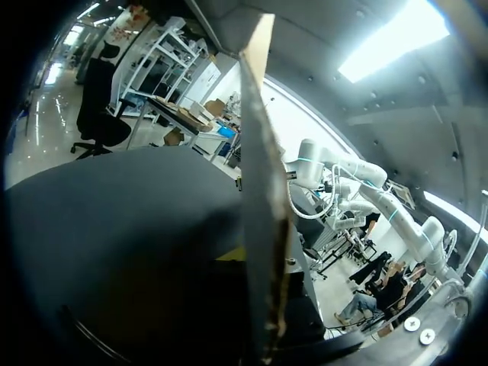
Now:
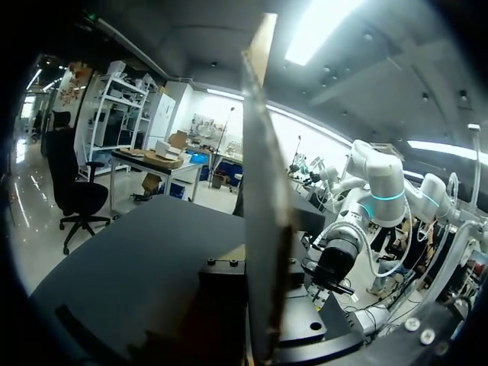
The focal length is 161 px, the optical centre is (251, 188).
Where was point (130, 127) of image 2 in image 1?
[170, 83]
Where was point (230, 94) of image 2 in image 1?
[275, 85]
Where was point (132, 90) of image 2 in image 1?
[183, 48]
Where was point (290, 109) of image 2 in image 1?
[326, 119]
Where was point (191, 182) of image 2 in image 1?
[209, 153]
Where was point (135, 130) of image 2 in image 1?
[174, 86]
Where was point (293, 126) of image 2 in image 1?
[323, 137]
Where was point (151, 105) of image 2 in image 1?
[196, 69]
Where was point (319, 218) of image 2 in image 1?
[319, 226]
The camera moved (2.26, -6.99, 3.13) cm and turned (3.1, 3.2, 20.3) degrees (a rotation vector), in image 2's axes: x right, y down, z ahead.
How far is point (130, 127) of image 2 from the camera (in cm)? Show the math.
Match in image 1: (170, 83)
Lens distortion: too large to triangulate
Depth ≈ 245.0 cm
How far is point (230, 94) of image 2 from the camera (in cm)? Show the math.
Match in image 1: (275, 85)
Lens distortion: too large to triangulate
Depth ≈ 404.3 cm
